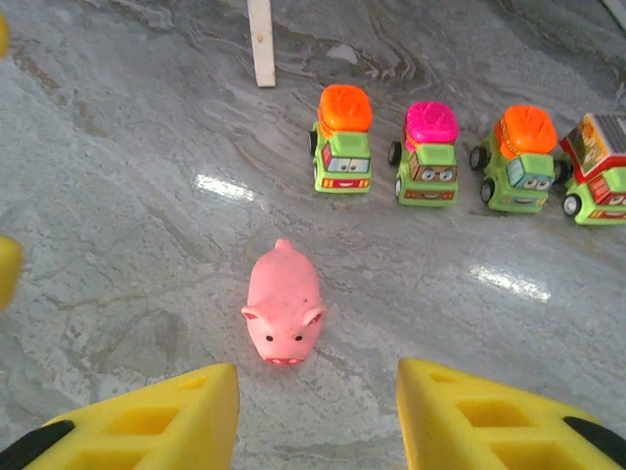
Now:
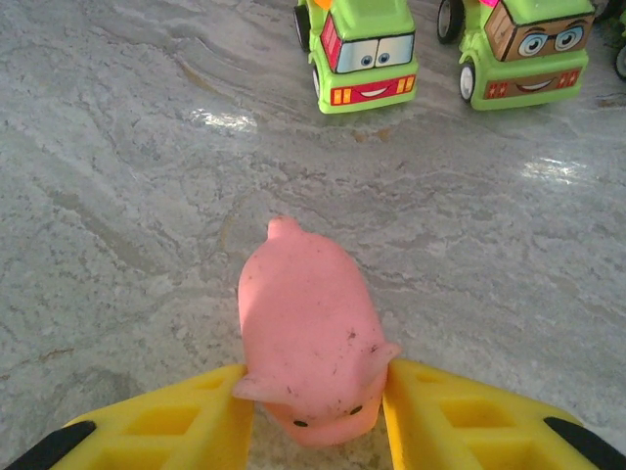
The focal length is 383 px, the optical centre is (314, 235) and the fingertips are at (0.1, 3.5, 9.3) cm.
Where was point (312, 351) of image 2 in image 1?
[283, 302]
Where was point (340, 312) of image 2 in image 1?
[302, 289]
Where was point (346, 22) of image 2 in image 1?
[335, 147]
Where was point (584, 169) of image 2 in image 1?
[455, 245]
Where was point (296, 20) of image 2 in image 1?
[310, 137]
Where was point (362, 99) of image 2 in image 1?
[339, 186]
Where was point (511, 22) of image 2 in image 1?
[417, 162]
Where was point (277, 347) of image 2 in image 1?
[266, 297]
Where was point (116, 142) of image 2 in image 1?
[192, 185]
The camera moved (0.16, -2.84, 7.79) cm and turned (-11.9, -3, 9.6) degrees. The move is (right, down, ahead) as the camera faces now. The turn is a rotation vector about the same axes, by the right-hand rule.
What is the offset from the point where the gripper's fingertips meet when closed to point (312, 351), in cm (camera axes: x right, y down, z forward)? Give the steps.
In image 1: (283, 302)
Lens distortion: small
With the camera's turn undone = (283, 302) rotated by (11.9, 3, -9.6) degrees = (308, 225)
Disparity in y = 225 − 351 = -126 px
Pixels from centre = 225 − 235 = -10 px
Depth = (focal length × move down − pixels from centre × move ahead) ÷ disparity = (383 × (-2.84) − (-10) × 7.79) ÷ (-126) = (-1087.72 − (-77.9)) ÷ (-126) = -1009.82 ÷ (-126) = 8.0 cm
Right of the camera = (x − centre x) × depth ÷ focal length = (312 − 314) × 8.0 ÷ 383 = 0.0 cm
Down from the camera = (y − centre y) × depth ÷ focal length = (351 − 235) × 8.0 ÷ 383 = 2.4 cm
Offset = (right, down, depth) − fingertips = (0.0, 2.4, 8.0) − (0.1, 3.5, 9.3) = (-0.1, -1.1, -1.3) cm
Between the fingers? maybe
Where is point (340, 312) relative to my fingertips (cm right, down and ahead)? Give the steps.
In image 1: (302, 289)
Lens distortion: small
With the camera's turn undone = (302, 289) rotated by (11.9, 3, -9.6) degrees = (325, 209)
Disparity in y = 209 − 312 = -103 px
Pixels from centre = 209 − 235 = -26 px
Depth = (focal length × move down − pixels from centre × move ahead) ÷ disparity = (383 × (-2.84) − (-26) × 7.79) ÷ (-103) = (-1087.72 − (-202.54)) ÷ (-103) = -885.18 ÷ (-103) = 8.6 cm
Right of the camera = (x − centre x) × depth ÷ focal length = (340 − 314) × 8.6 ÷ 383 = 0.6 cm
Down from the camera = (y − centre y) × depth ÷ focal length = (312 − 235) × 8.6 ÷ 383 = 1.7 cm
Offset = (right, down, depth) − fingertips = (0.6, 1.7, 8.6) − (0.1, 3.5, 9.3) = (0.5, -1.8, -0.7) cm
Between the fingers? no
